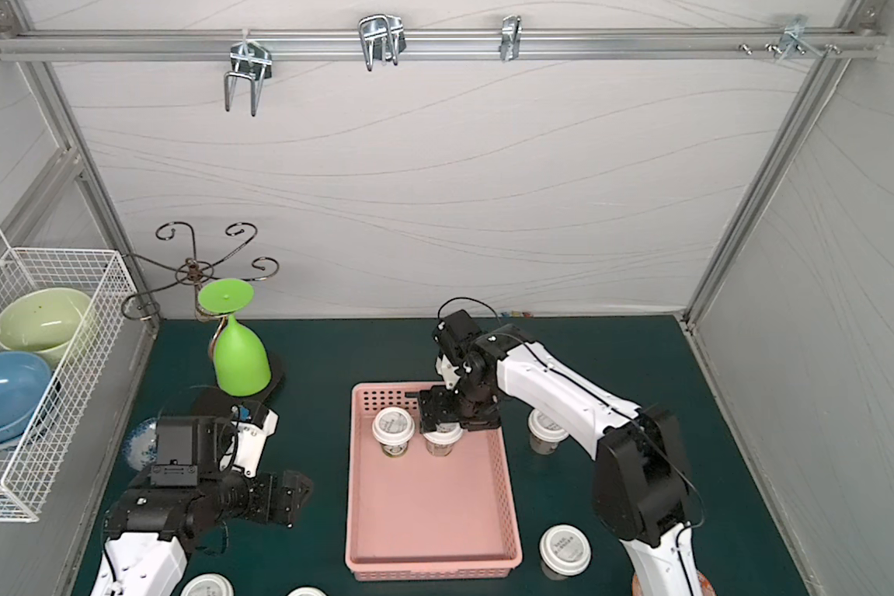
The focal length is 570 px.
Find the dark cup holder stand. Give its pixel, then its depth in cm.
(193, 271), 85.1 cm
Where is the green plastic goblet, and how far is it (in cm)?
(241, 364), 85.4 cm
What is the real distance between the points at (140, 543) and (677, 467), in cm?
54.1
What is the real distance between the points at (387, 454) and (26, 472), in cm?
55.7
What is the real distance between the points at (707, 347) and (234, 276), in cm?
101.6
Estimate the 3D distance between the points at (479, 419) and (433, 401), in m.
0.078
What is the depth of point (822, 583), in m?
0.921
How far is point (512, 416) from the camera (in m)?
0.990
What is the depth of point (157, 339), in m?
1.214
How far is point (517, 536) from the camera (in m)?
0.838
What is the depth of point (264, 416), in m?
0.735
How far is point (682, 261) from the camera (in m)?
1.178
